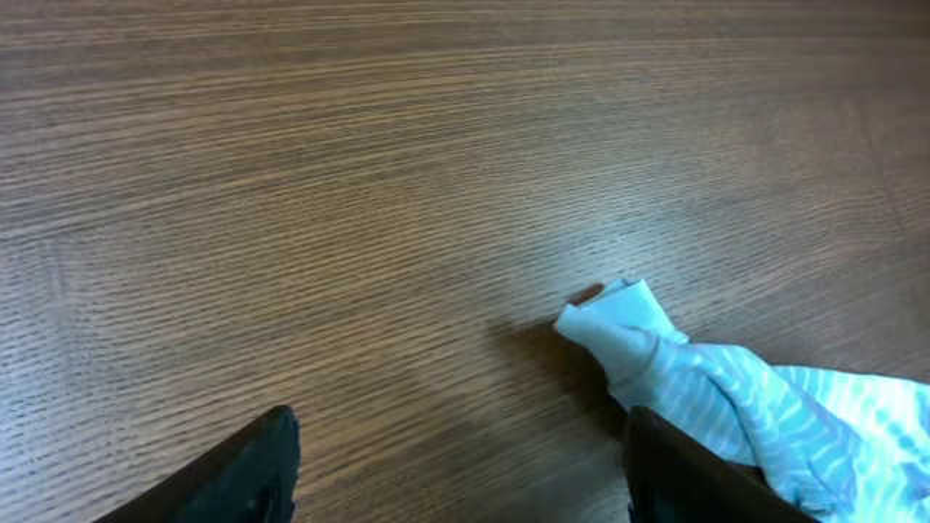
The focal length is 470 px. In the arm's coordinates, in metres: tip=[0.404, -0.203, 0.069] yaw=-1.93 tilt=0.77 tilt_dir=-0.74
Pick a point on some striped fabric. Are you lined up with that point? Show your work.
Striped fabric: at (699, 382)
Where the gripper would land, going straight down: (385, 407)
Offset right in the image ≈ 0.115 m
Offset up in the image ≈ 0.010 m
Image right, in the arm's axes = (cos(yaw), sin(yaw)) = (cos(-1.93), sin(-1.93)) = (-0.352, -0.936)
Image up, in the arm's axes = (-sin(yaw), cos(yaw)) = (0.936, -0.352)
Move = offset right × image right + offset up × image up = 0.115 × (-0.352, -0.936) + 0.010 × (0.936, -0.352) = (-0.031, -0.111) m
Target = tip + move = (0.404, -0.203) + (-0.031, -0.111) = (0.373, -0.314) m
Length of the move = √((-0.031)² + (-0.111)²) = 0.115 m
Lined up (within 0.02 m)? 0.115 ≥ 0.02, so no
